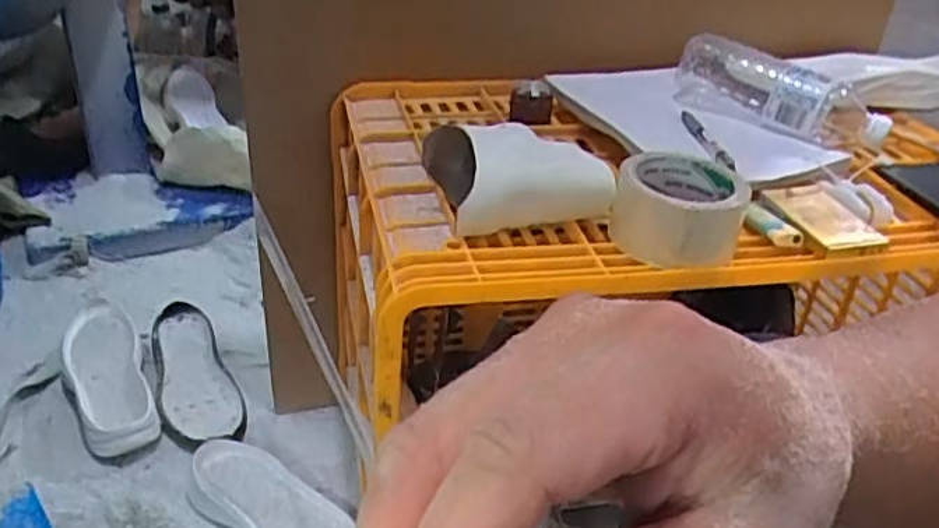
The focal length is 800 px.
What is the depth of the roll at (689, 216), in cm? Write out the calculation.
Edge pixels: (611, 208), (747, 208)
Actual size: about 10.5 cm
Size in the image = 747 - 611 = 136 px
Distance = focal length * actual size / size in the image = 800 * 10.5 / 136 = 61.8 cm
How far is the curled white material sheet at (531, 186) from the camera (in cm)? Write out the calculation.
Edge pixels: (432, 180), (613, 173)
Actual size: about 14.6 cm
Size in the image = sqrt((613 - 432)^2 + (180 - 173)^2) = 181 px
Distance = focal length * actual size / size in the image = 800 * 14.6 / 181 = 64.5 cm
